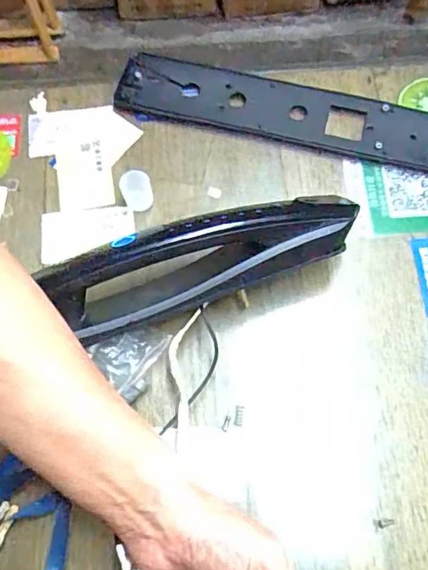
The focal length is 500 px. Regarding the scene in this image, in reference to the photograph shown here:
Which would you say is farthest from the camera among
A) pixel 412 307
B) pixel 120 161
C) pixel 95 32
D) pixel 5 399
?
pixel 95 32

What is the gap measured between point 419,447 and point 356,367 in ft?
0.28

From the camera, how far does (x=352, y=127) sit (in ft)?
1.77

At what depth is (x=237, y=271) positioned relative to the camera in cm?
41.0

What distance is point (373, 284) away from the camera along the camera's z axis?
1.548 feet

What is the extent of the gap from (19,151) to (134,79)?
15.0 centimetres

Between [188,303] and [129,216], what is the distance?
146 mm

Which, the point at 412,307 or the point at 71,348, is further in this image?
the point at 412,307

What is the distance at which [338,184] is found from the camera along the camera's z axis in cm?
52.1

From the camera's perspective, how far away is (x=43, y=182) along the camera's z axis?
525 millimetres

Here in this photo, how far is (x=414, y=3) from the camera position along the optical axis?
94.59 inches

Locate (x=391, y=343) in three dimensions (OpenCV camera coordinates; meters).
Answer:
(0.165, 0.055, 0.453)

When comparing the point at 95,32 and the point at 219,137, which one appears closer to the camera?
the point at 219,137

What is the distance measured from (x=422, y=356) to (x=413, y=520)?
142 millimetres

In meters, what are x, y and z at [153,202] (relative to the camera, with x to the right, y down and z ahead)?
(-0.060, -0.081, 0.500)

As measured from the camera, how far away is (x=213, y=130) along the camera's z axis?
547 millimetres

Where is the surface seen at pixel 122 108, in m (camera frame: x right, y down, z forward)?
(-0.100, -0.194, 0.558)

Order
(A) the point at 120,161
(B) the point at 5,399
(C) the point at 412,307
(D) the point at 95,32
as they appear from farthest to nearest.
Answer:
(D) the point at 95,32
(A) the point at 120,161
(C) the point at 412,307
(B) the point at 5,399

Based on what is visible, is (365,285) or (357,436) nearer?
(357,436)

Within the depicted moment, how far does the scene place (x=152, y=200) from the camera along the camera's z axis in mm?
500

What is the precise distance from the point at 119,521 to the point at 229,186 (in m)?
0.34

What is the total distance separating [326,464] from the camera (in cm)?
41.5

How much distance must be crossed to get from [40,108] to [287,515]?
19.06 inches
